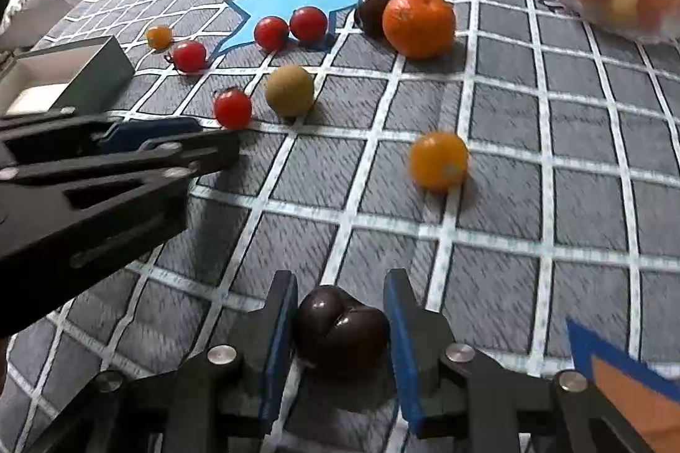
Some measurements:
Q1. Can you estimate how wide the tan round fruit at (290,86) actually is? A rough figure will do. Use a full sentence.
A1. A grasp on the tan round fruit at (290,86) requires a jaw opening of about 22 millimetres.

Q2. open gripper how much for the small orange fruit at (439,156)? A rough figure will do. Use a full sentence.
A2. A grasp on the small orange fruit at (439,156) requires a jaw opening of about 22 millimetres.

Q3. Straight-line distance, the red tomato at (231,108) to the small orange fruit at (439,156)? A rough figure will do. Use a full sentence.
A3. From the red tomato at (231,108) to the small orange fruit at (439,156) it is 102 millimetres.

